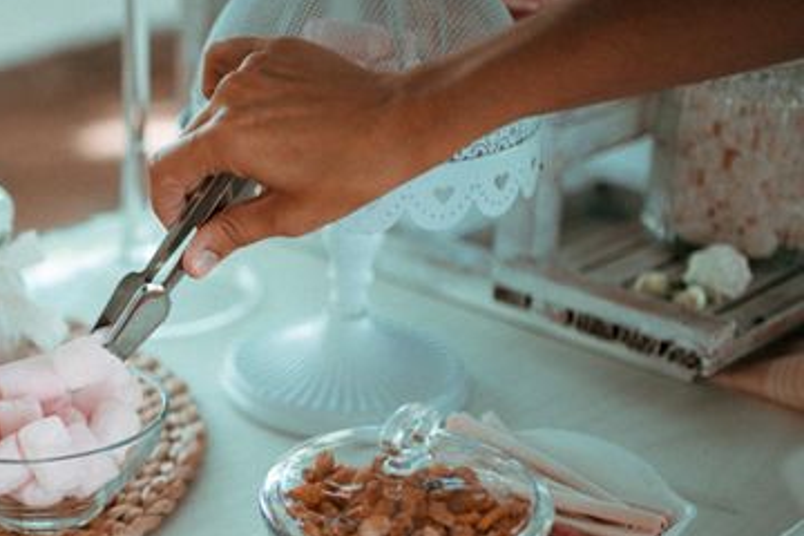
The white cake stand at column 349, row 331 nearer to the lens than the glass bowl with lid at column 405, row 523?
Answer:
No.
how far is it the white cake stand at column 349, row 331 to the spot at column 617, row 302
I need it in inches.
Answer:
6.7 in.
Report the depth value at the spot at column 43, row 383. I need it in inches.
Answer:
48.0 in.
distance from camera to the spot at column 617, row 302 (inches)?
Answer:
55.4 in.
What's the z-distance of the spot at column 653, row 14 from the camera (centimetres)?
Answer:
108.9 cm.
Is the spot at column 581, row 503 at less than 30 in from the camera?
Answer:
No.
